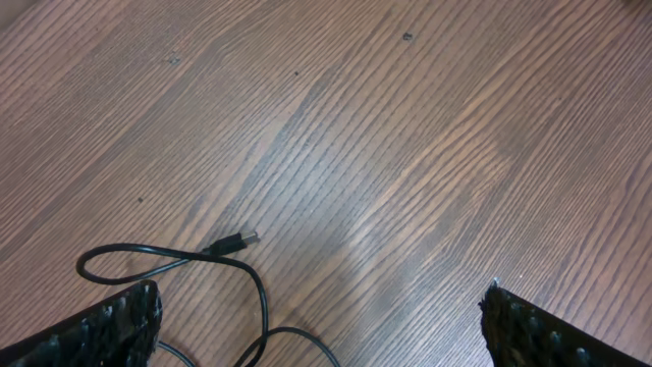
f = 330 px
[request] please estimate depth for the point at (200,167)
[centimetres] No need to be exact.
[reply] Roughly 30 cm.
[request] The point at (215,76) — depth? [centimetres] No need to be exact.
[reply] Roughly 32 cm.
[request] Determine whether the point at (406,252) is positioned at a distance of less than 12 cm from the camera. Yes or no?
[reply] No.
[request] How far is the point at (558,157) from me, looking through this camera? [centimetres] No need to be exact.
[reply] Roughly 32 cm.
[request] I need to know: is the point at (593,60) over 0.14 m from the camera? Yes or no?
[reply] Yes.
